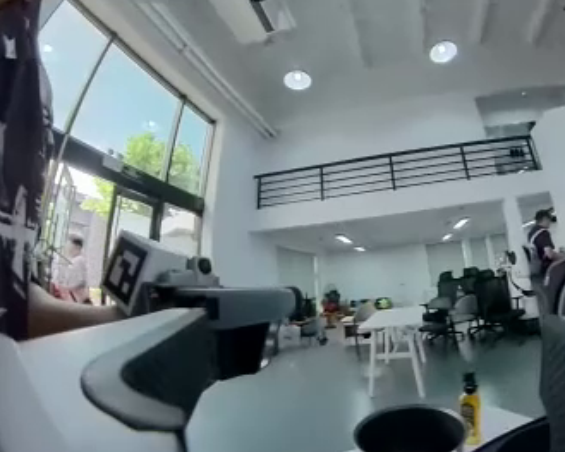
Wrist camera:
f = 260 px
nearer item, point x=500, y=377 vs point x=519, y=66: point x=500, y=377
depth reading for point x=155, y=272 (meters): 0.2
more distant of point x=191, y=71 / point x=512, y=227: point x=191, y=71
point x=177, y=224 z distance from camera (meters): 4.5
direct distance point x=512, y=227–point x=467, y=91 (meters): 3.2
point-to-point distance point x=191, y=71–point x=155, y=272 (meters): 5.1
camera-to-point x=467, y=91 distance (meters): 4.2
